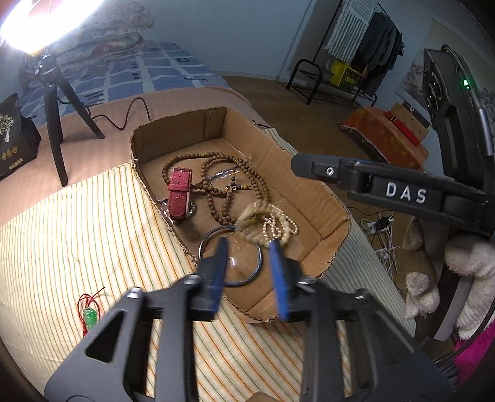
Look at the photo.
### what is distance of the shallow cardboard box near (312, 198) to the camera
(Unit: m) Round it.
It's 0.24 meters away.

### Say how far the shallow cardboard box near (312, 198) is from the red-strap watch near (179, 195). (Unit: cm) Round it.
Somewhere around 17 centimeters.

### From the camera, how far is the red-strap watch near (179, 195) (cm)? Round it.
Somewhere near 18 centimeters.

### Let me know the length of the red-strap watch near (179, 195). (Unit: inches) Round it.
2 inches, roughly.

